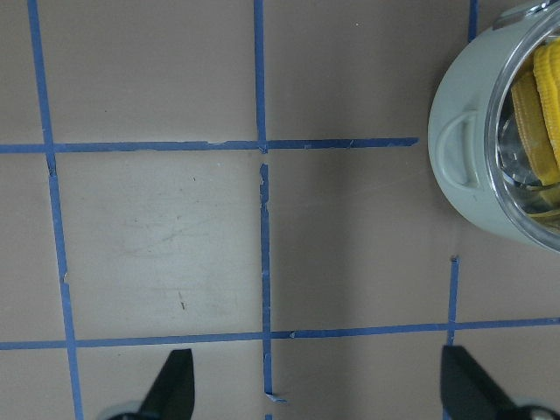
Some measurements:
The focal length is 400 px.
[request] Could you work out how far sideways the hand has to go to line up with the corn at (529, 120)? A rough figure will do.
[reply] 26 centimetres right or so.
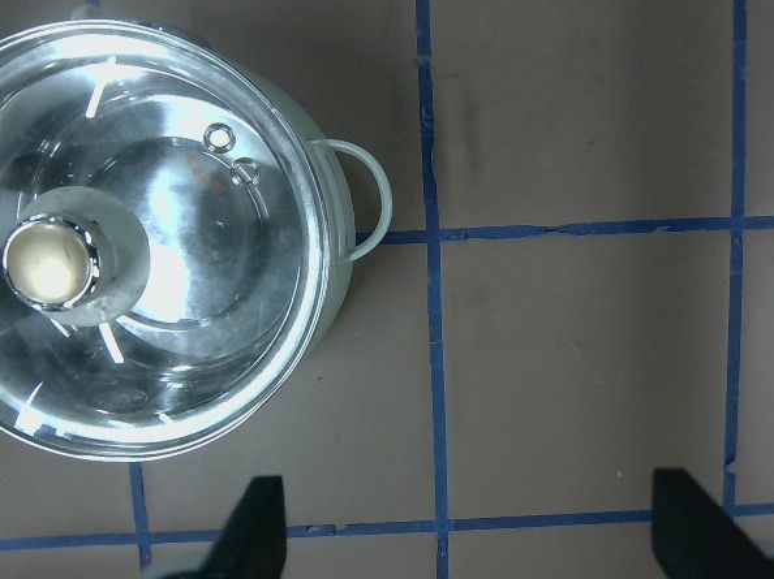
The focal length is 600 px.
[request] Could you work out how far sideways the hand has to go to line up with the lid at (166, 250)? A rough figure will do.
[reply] 18 centimetres left or so.
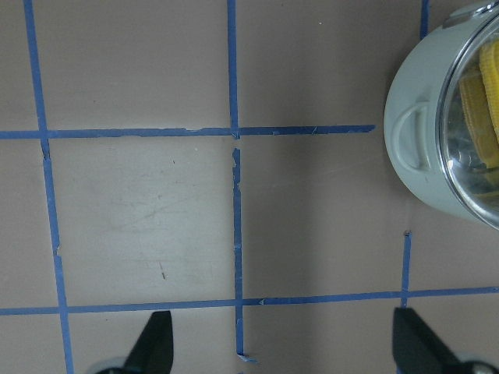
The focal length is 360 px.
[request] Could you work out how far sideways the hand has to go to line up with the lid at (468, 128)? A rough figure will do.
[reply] 26 centimetres right or so.
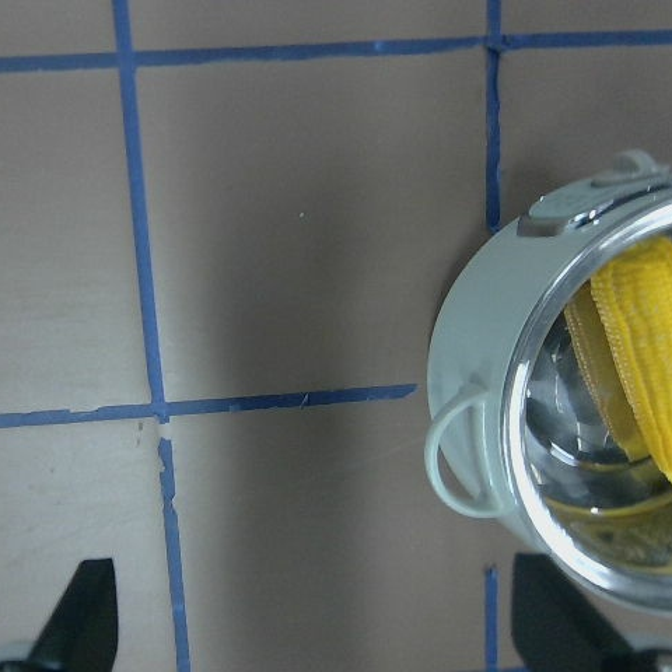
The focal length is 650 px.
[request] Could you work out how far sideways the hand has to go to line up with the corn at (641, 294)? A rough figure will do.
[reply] 21 centimetres right or so.
